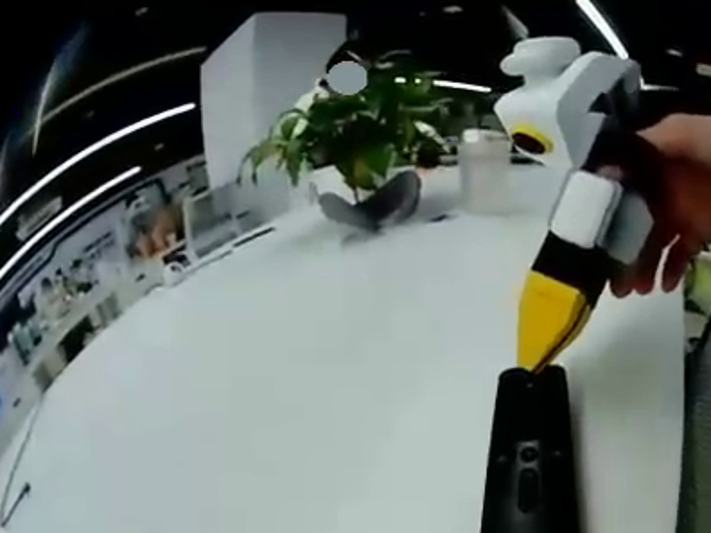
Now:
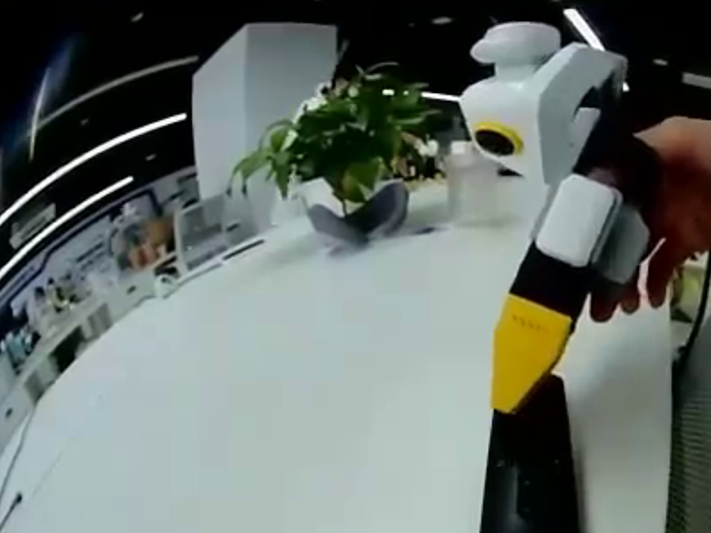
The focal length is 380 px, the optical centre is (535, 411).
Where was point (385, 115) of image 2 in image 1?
[396, 103]
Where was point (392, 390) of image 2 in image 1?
[402, 378]
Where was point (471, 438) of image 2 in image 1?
[473, 433]
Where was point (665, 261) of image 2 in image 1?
[681, 251]
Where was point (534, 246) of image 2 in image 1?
[550, 231]
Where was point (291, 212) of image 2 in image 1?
[302, 200]
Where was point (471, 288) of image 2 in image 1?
[482, 276]
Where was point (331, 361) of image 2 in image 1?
[341, 349]
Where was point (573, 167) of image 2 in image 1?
[583, 165]
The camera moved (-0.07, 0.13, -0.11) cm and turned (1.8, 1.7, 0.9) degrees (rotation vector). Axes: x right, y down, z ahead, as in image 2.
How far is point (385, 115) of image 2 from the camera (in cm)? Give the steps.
Match in image 1: (396, 103)
Lens distortion: too large to triangulate
Depth by eye ~ 43.7 cm
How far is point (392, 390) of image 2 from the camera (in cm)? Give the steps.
Match in image 1: (402, 378)
Lens distortion: too large to triangulate
Depth by eye ~ 22.4 cm
